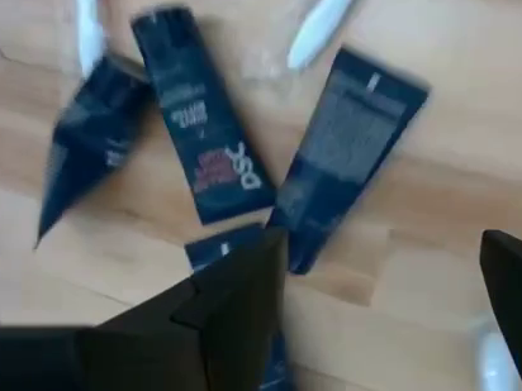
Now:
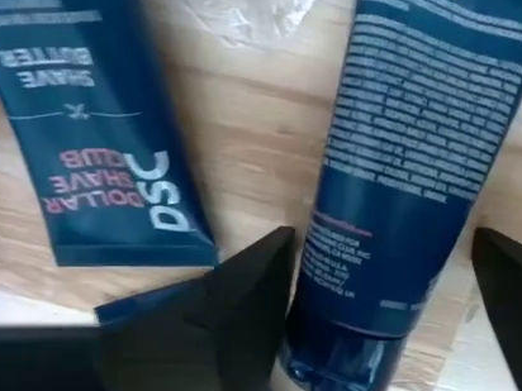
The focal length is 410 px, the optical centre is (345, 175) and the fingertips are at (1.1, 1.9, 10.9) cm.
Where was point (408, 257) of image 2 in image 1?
[331, 202]
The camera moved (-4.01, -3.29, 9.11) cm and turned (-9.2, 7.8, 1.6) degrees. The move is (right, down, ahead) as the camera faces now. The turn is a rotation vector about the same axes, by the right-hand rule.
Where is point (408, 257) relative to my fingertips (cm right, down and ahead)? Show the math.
In image 1: (331, 202)
Lens distortion: small
With the camera's turn undone = (331, 202) rotated by (9.2, -7.8, -1.6) degrees = (274, 137)
Shift in x = 274 − 408 = -134 px
Pixels from centre = 274 − 345 = -71 px
Depth = (focal length × move right − pixels from centre × move ahead) ÷ shift = (410 × (-4.01) − (-71) × 9.11) ÷ (-134) = (-1644.1 − (-646.81)) ÷ (-134) = -997.29 ÷ (-134) = 7.4 cm
Right of the camera = (x − centre x) × depth ÷ focal length = (408 − 345) × 7.4 ÷ 410 = 1.1 cm
Down from the camera = (y − centre y) × depth ÷ focal length = (257 − 175) × 7.4 ÷ 410 = 1.5 cm
Offset = (right, down, depth) − fingertips = (1.1, 1.5, 7.4) − (1.1, 1.9, 10.9) = (0.0, -0.4, -3.5) cm
Between the fingers? maybe
